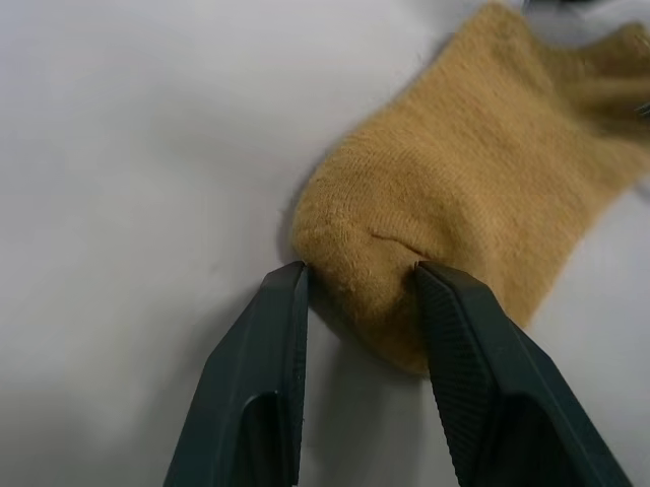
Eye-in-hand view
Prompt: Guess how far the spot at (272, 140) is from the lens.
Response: 0.118 m

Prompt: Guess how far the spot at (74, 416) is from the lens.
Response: 0.084 m

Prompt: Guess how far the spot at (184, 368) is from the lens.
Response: 0.092 m

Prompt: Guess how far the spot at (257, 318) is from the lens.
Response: 0.076 m

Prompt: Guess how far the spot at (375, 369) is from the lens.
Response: 0.094 m

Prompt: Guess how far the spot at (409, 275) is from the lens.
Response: 0.101 m

